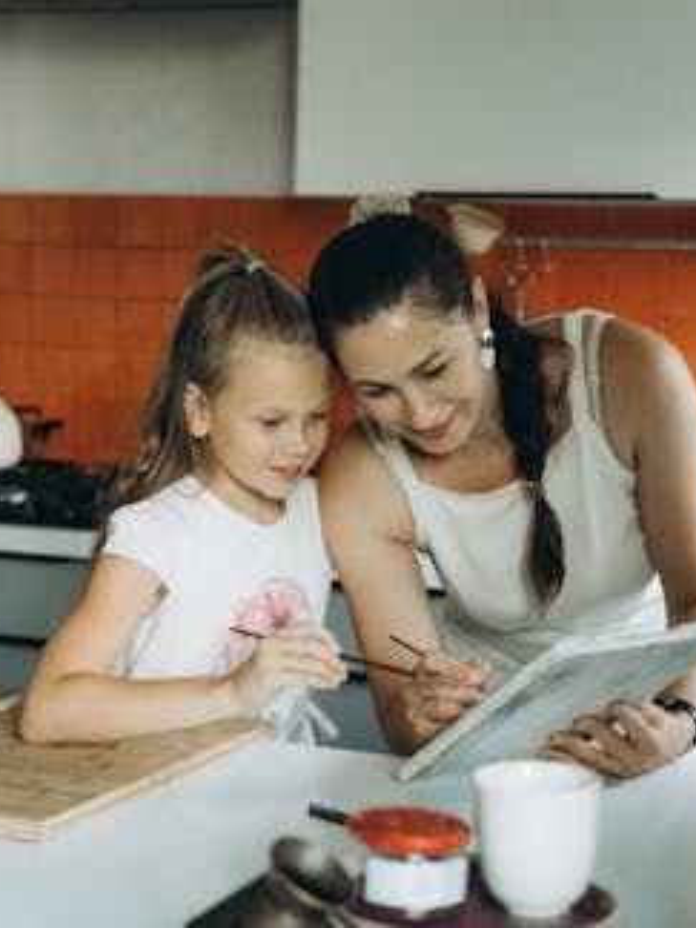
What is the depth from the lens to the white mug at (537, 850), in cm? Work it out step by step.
Edge pixels: (537, 759), (537, 922)
Physical size parallel to the image plane ≈ 11.3 cm
Size in pixels = 922 - 759 = 163 px
Focal length ≈ 1800 px
Distance = focal length × physical size / size in pixels = 1800 × 11.3 / 163 = 124.8 cm
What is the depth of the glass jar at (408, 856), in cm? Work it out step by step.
Edge pixels: (348, 832), (470, 832)
Physical size parallel to the image plane ≈ 8.5 cm
Size in pixels = 470 - 348 = 122 px
Distance = focal length × physical size / size in pixels = 1800 × 8.5 / 122 = 125.4 cm
